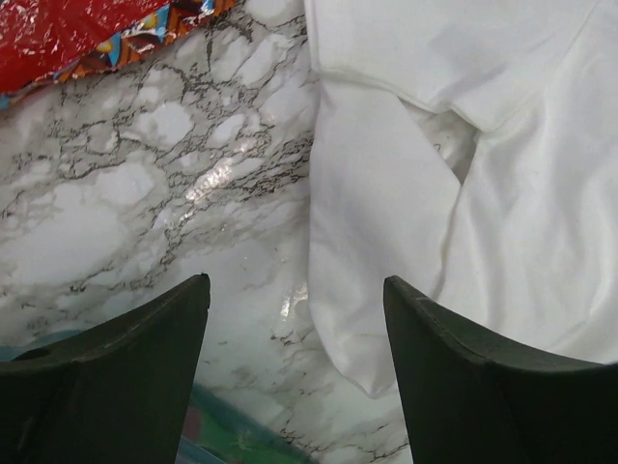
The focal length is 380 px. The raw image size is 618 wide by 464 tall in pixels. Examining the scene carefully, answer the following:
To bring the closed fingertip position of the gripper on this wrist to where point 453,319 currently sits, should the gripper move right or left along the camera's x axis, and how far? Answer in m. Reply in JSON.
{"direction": "right", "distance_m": 0.043}

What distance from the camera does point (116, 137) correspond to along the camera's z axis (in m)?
0.211

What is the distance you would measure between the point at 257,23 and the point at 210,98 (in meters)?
0.047

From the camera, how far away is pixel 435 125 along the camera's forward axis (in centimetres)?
21.8

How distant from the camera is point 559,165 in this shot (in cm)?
19.8

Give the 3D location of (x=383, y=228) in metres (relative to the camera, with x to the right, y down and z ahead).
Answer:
(0.038, -0.004, 0.201)

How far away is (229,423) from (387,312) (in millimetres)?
169

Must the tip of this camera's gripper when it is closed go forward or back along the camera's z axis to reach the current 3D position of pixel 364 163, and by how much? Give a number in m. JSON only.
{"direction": "forward", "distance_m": 0.051}

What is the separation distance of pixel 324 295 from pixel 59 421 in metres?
0.166

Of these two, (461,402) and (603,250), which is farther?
(603,250)

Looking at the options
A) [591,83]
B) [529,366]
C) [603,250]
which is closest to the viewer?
[529,366]

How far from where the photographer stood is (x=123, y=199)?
22.0 centimetres

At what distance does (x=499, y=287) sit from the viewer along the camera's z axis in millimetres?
195

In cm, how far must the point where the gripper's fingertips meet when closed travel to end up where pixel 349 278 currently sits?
7.0

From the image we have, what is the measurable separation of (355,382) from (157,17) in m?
0.218

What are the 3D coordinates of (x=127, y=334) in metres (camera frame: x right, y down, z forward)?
(-0.043, 0.023, 0.088)

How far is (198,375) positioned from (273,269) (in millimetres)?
92

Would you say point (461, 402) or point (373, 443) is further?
point (373, 443)

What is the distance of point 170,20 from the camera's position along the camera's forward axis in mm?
186

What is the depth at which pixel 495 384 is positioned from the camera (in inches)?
2.37

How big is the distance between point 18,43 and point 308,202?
0.536ft

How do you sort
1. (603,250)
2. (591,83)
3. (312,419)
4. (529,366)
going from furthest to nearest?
1. (312,419)
2. (591,83)
3. (603,250)
4. (529,366)

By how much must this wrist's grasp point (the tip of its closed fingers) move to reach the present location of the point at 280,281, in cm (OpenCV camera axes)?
(-1.3, 1.0, 8.9)

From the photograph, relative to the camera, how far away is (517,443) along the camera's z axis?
0.059 metres

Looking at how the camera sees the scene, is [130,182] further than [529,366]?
Yes

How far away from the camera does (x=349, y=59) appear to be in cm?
20.2

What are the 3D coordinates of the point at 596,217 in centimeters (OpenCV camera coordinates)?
(14.5, -1.0, 19.1)
